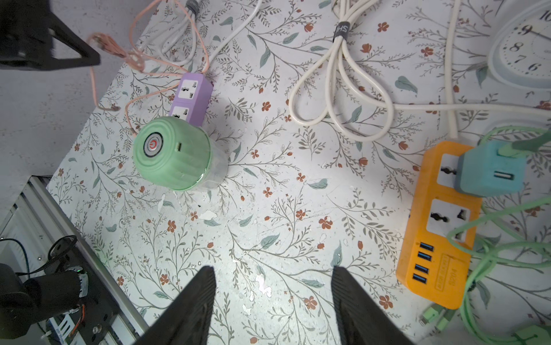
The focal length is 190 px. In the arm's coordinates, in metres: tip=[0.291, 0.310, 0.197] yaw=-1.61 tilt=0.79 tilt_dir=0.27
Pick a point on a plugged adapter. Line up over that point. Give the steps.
Plugged adapter: at (488, 171)
Spot straight below the gripper: (313, 246)
Error right in the picture ≈ 0.160 m
Error up in the picture ≈ 0.067 m
Picture right, in the arm's axes = (cos(yaw), sin(yaw)) = (cos(-1.61), sin(-1.61)) = (-0.039, -0.999)
Picture up, in the arm's axes = (-sin(yaw), cos(yaw)) = (0.999, -0.039)
Move = error right × picture right + error up × picture up = 0.160 × (-0.039, -0.999) + 0.067 × (0.999, -0.039) = (0.061, -0.162) m
Target = tip + move = (0.291, 0.310) + (0.061, -0.162) = (0.352, 0.148) m
Length of the move = √(0.061² + (-0.162)²) = 0.173 m
Lined up already (within 0.02 m)? 0.173 ≥ 0.02, so no
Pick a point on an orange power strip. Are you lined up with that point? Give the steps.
Orange power strip: at (437, 226)
Spot straight below the gripper: (313, 246)
Error right in the picture ≈ 0.134 m
Error up in the picture ≈ 0.025 m
Picture right, in the arm's axes = (cos(yaw), sin(yaw)) = (cos(-1.61), sin(-1.61)) = (-0.039, -0.999)
Picture up, in the arm's axes = (-sin(yaw), cos(yaw)) = (0.999, -0.039)
Move = error right × picture right + error up × picture up = 0.134 × (-0.039, -0.999) + 0.025 × (0.999, -0.039) = (0.020, -0.135) m
Target = tip + move = (0.291, 0.310) + (0.020, -0.135) = (0.311, 0.175) m
Length of the move = √(0.020² + (-0.135)²) = 0.136 m
Lined up (within 0.02 m)? 0.136 ≥ 0.02, so no
